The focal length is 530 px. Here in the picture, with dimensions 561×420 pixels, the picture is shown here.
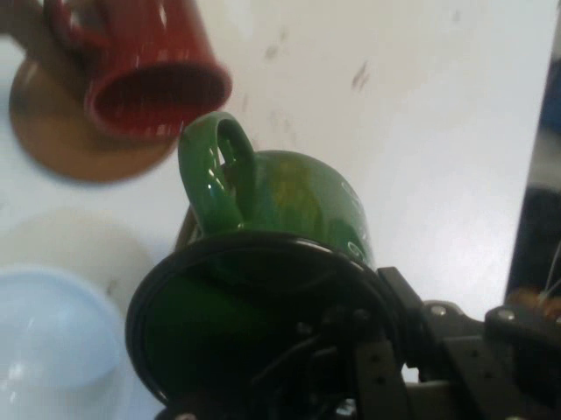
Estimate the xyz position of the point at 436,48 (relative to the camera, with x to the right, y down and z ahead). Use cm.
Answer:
(13.5, -13.9, 46.2)

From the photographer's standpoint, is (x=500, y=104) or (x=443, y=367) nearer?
(x=443, y=367)

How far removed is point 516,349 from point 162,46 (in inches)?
10.64

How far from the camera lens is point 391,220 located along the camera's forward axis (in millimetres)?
434

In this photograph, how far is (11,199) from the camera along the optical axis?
440mm

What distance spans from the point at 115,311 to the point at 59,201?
0.108 m

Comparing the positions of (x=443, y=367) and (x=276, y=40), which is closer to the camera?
(x=443, y=367)

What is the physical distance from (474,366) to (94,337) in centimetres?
35.8

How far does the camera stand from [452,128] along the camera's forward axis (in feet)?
1.470

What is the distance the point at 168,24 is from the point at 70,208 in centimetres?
18.7

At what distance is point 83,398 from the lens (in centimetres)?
40.0

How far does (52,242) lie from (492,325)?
0.382 metres

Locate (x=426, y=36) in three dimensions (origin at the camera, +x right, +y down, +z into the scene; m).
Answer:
(0.126, -0.151, 0.464)

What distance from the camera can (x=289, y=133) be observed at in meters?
0.448

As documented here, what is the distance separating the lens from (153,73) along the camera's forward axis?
1.314ft

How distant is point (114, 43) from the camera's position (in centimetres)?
32.8

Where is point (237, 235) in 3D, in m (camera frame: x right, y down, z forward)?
(-0.012, 0.007, 0.142)

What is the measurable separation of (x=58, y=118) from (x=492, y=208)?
0.361 meters

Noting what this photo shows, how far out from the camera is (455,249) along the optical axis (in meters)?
0.430

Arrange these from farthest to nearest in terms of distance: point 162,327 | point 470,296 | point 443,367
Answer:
point 470,296, point 162,327, point 443,367

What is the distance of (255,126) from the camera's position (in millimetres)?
449

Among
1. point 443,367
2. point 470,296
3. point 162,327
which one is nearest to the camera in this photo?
point 443,367
